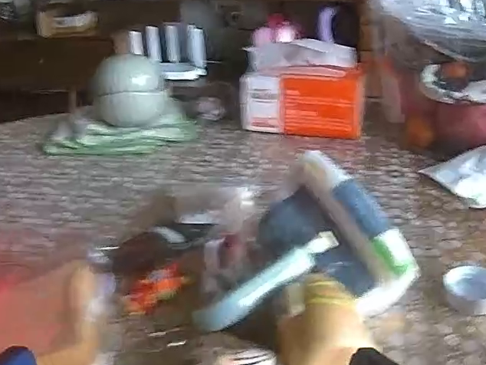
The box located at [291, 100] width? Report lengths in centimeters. 7.4 cm
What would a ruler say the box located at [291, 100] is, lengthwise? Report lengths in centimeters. 13.5 cm
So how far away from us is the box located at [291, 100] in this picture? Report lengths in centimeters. 59.8 cm
